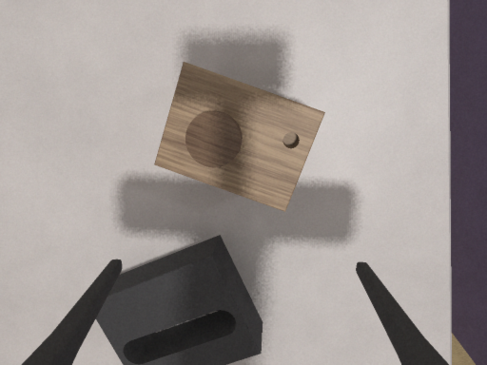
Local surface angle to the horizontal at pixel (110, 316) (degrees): 0
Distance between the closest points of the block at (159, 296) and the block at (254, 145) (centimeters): 5.4
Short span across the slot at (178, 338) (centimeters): 1.9
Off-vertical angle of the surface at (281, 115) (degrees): 90
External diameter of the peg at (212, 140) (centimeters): 2.5
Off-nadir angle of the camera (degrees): 15
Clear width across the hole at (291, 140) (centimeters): 0.7
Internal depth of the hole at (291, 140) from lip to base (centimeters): 1.0
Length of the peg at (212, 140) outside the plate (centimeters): 0.7
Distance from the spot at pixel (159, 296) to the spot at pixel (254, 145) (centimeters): 12.7
